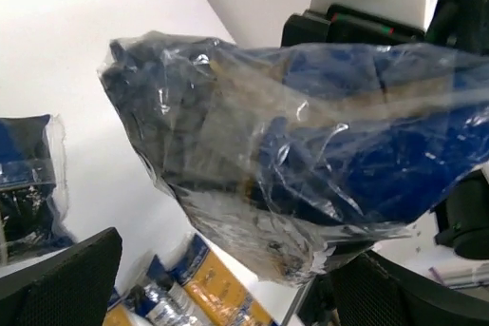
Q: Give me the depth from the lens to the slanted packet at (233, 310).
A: 21.9 inches
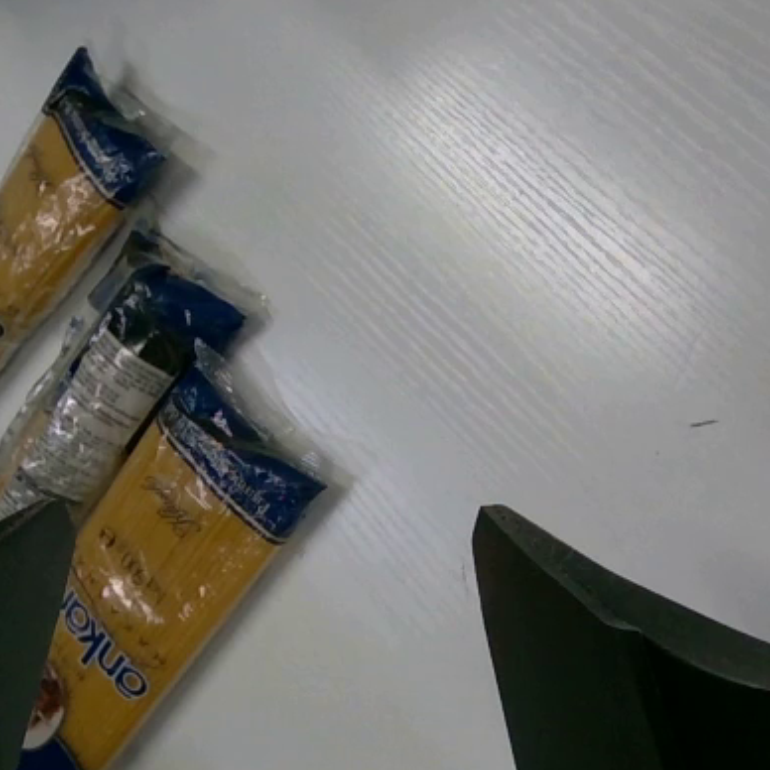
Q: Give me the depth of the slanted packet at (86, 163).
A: 13.8 inches
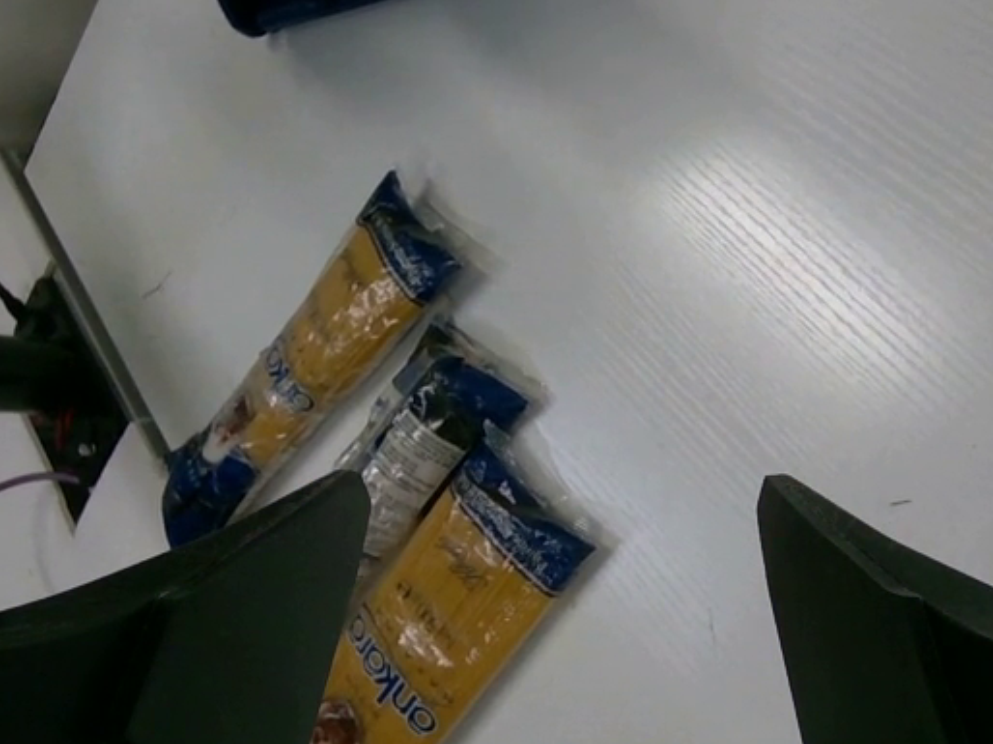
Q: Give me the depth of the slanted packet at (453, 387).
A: 14.9 inches
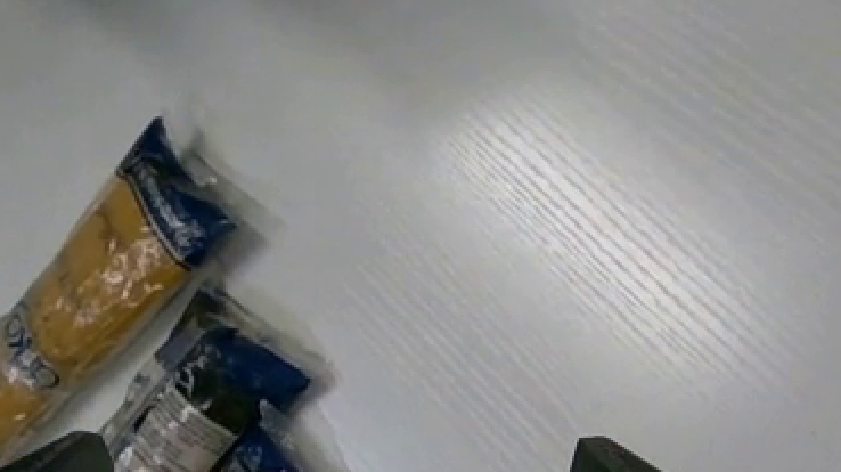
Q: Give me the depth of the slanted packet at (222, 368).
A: 15.6 inches
